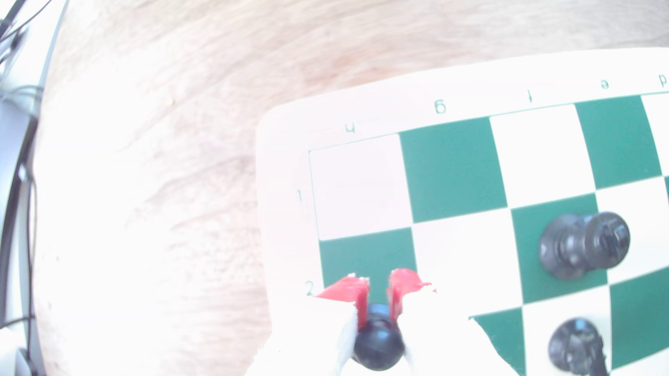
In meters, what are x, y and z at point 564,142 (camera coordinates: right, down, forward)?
(0.084, -0.021, 0.149)

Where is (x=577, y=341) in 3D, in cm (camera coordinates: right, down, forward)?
(7.6, 4.9, 11.7)

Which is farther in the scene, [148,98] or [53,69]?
[53,69]

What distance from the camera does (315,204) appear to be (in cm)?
17.3

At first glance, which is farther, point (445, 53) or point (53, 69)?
point (53, 69)

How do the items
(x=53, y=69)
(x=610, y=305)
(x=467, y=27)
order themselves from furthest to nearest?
1. (x=53, y=69)
2. (x=467, y=27)
3. (x=610, y=305)

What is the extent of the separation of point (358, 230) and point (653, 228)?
4.96 inches

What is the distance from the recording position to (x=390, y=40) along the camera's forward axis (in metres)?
0.18

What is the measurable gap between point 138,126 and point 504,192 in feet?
0.62

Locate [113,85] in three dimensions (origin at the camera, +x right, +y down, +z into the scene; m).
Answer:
(-0.151, -0.071, 0.225)

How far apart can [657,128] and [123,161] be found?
10.63 inches

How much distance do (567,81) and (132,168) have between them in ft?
0.71

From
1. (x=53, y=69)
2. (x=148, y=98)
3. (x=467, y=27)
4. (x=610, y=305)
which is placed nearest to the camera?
(x=610, y=305)

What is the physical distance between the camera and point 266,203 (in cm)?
17.9

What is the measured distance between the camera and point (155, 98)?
21.0 cm

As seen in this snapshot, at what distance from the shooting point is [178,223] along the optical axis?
19.1 centimetres

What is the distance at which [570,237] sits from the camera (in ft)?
0.37

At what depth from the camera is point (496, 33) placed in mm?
164

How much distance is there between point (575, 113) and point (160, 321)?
0.21m

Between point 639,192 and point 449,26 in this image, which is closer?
point 639,192

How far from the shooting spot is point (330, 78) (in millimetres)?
181

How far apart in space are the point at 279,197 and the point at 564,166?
4.61 inches

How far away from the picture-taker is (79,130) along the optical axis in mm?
229
